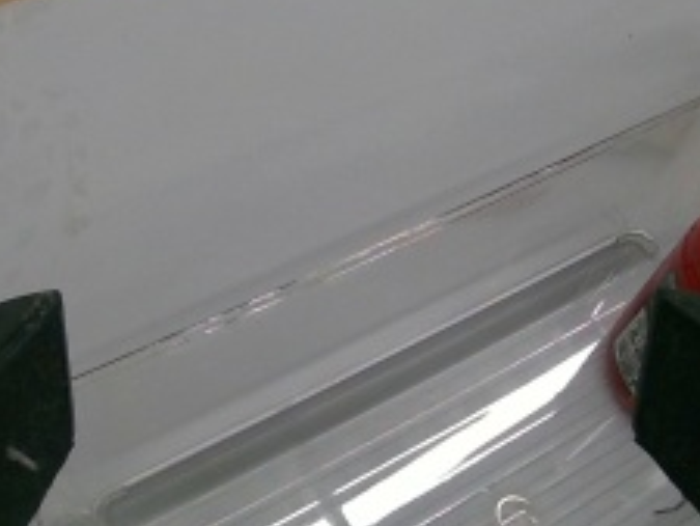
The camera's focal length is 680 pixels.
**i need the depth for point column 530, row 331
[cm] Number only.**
27.5

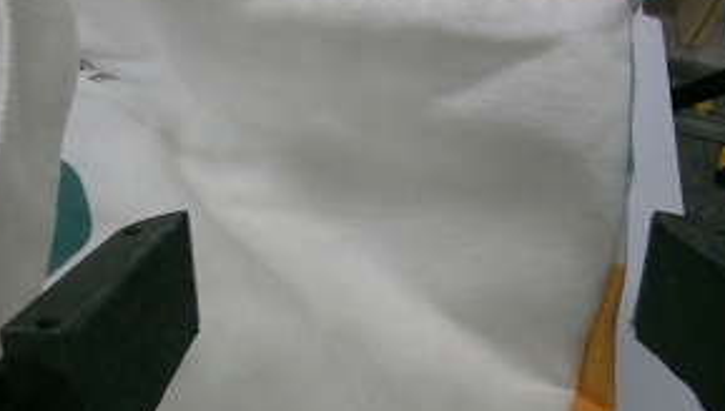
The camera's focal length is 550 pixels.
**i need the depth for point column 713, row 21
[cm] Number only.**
135.5

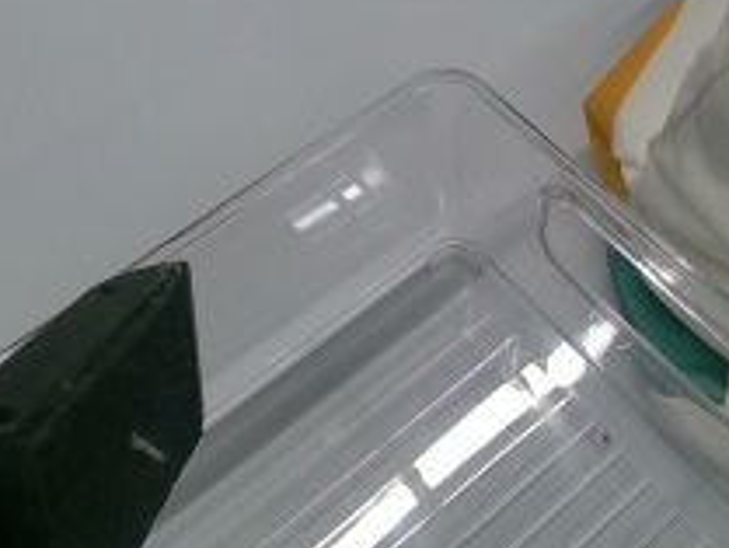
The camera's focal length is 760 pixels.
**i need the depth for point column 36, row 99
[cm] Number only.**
29.0

